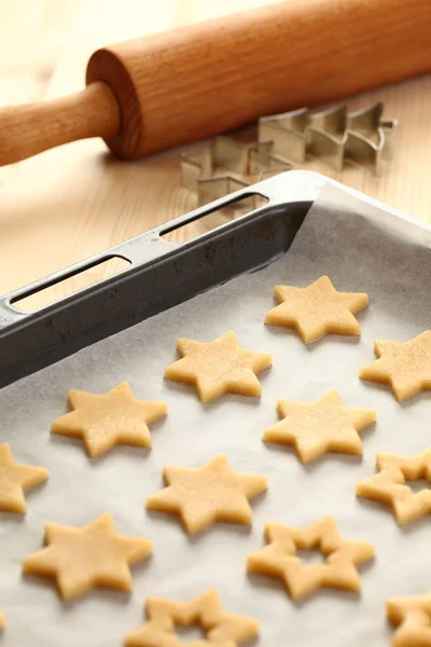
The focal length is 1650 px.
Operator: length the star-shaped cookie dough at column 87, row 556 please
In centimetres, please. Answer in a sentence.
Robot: The longest measurement of the star-shaped cookie dough at column 87, row 556 is around 5.7 cm.
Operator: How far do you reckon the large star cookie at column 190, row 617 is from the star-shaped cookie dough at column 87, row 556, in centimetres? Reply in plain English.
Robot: Straight-line distance, the large star cookie at column 190, row 617 to the star-shaped cookie dough at column 87, row 556: 5.7 cm.
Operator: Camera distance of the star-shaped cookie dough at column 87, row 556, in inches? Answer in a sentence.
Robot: Seen from the camera, the star-shaped cookie dough at column 87, row 556 lies at a depth of 28.4 in.
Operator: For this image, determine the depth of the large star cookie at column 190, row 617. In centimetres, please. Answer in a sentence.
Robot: The distance between the lens and the large star cookie at column 190, row 617 is 69.3 cm.
